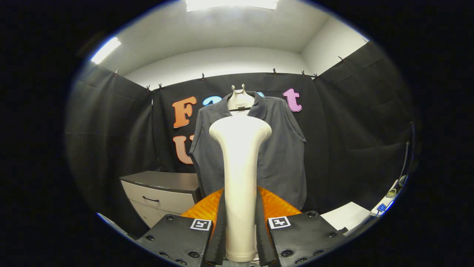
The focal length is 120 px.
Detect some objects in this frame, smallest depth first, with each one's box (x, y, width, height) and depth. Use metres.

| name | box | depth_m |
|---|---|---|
| white drawer cabinet | [120, 171, 81, 57] | 0.412 |
| dark gray shirt | [189, 91, 117, 119] | 0.425 |
| white clothes hanger | [227, 84, 28, 27] | 0.506 |
| black curtain | [153, 73, 175, 137] | 1.038 |
| purple letter | [283, 89, 19, 23] | 1.045 |
| orange letter | [173, 136, 20, 29] | 1.085 |
| blue letter | [203, 96, 19, 10] | 1.089 |
| orange letter | [172, 96, 25, 32] | 1.090 |

